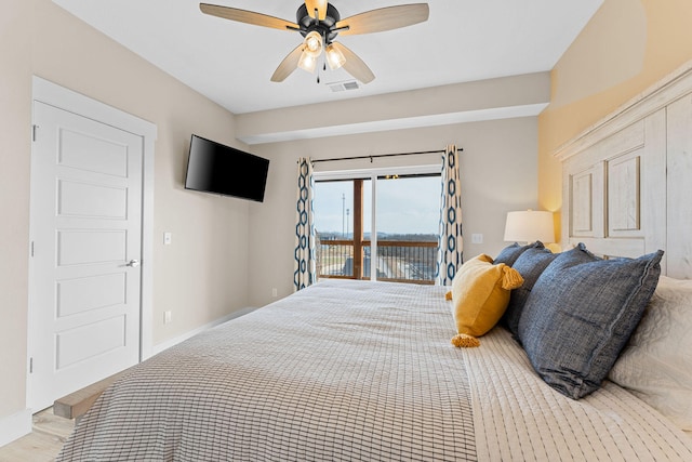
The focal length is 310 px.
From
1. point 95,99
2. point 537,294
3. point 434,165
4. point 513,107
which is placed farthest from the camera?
point 434,165

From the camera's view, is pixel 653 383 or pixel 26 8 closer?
pixel 653 383

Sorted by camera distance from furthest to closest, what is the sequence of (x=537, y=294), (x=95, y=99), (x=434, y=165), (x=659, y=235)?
(x=434, y=165)
(x=95, y=99)
(x=659, y=235)
(x=537, y=294)

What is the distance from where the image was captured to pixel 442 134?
11.5 feet

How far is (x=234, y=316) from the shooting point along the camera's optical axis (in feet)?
13.0

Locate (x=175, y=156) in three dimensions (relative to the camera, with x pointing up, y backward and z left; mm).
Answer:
(751, -3082, 1714)

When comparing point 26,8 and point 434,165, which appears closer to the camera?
point 26,8

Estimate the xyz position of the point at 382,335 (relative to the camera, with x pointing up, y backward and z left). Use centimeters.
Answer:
(-45, -132, -16)

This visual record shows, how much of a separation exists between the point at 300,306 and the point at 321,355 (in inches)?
27.9

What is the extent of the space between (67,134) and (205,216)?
4.87ft

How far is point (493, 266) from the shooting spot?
53.3 inches

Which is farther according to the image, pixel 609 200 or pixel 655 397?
pixel 609 200

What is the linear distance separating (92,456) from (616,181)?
8.48ft

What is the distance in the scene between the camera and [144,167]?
9.00ft

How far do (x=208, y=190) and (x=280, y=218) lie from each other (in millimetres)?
1086

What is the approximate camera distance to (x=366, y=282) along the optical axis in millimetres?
2568

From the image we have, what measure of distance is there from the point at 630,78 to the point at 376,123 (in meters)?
2.16

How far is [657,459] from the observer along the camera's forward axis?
0.61m

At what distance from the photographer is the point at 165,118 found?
9.70ft

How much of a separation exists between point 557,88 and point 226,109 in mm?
3520

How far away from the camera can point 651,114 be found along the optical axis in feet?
4.71

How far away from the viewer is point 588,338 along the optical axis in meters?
0.88

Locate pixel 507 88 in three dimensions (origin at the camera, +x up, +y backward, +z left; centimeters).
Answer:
(138, -296, -156)
